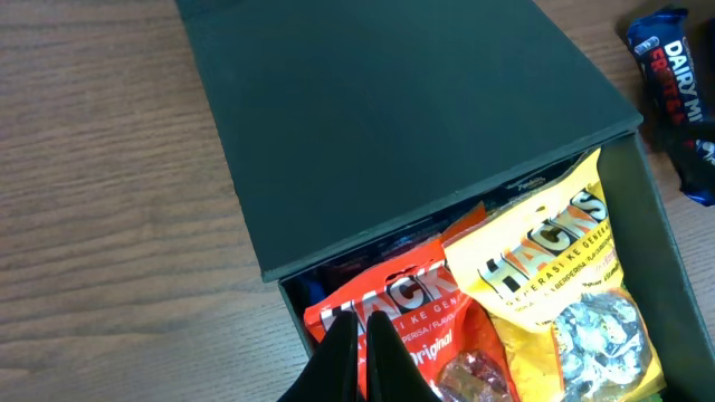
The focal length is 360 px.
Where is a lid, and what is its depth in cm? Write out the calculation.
Pixel: (393, 102)
Edges: (221, 141), (563, 35)
Apparent span = sqrt((563 - 221)**2 + (141 - 35)**2) = 358 px
Physical span ~ 19.6 cm
Distance from the camera = focal length * physical span / apparent span = 360 * 19.6 / 358 = 19.7 cm
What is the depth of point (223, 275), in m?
0.234
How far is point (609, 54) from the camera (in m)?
0.268
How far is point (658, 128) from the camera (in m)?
0.273
